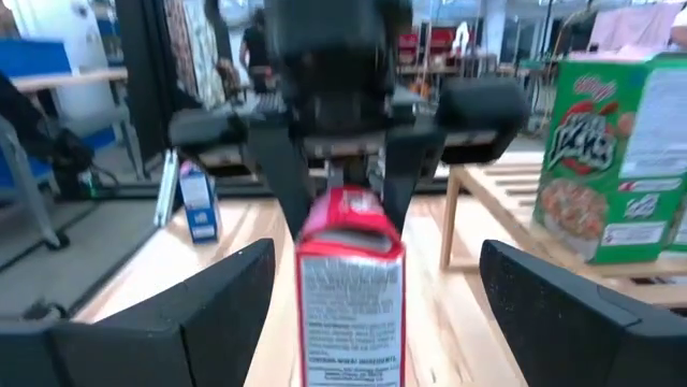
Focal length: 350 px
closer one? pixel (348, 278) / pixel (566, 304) pixel (566, 304)
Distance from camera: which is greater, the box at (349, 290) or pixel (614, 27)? pixel (614, 27)
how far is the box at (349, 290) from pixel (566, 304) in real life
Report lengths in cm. 5.3
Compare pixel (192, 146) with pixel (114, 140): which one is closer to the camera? pixel (192, 146)
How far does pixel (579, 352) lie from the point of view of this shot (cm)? 6.7
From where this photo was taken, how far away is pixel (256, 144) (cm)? 17.3
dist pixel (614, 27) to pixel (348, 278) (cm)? 443.2
